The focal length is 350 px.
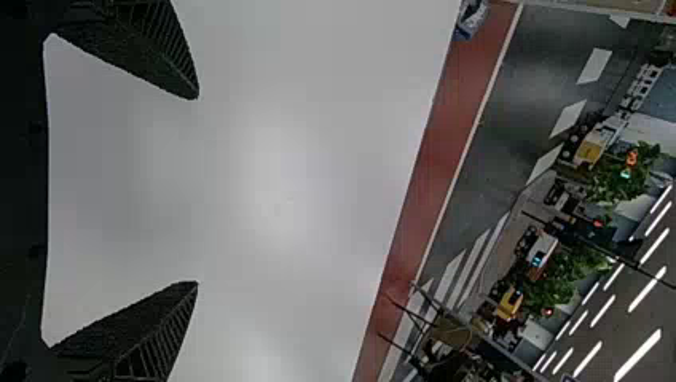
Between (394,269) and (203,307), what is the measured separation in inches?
119.41

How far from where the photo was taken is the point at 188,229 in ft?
0.949

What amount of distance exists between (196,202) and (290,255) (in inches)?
6.36

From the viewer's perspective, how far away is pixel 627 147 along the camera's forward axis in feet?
28.932

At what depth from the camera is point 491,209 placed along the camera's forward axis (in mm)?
4989

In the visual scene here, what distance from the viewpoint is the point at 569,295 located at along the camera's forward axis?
9.021 meters

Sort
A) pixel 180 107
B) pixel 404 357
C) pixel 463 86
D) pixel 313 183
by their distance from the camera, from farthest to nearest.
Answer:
1. pixel 404 357
2. pixel 463 86
3. pixel 313 183
4. pixel 180 107

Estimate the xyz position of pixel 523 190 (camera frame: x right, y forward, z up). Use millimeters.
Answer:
(3325, 6158, -12)

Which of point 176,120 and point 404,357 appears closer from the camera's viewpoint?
point 176,120

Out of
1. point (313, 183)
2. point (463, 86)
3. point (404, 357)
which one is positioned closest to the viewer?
point (313, 183)

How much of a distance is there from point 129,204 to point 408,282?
3734 millimetres

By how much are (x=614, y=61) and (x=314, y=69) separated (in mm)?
8684

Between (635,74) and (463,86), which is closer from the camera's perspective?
(463,86)

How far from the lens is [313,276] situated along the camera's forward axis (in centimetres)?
48.0

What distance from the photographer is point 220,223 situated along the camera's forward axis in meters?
0.312

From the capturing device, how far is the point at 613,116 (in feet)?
28.699

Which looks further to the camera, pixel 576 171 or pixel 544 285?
pixel 544 285

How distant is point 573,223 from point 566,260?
340.3 cm

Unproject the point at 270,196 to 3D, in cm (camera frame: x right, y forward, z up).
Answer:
(-6.7, 34.3, -0.7)

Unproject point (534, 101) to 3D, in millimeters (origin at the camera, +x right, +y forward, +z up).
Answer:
(2346, 4088, 1058)

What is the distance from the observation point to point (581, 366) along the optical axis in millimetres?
7337

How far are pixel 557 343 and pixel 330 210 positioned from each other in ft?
36.141

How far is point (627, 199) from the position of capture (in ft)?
25.099
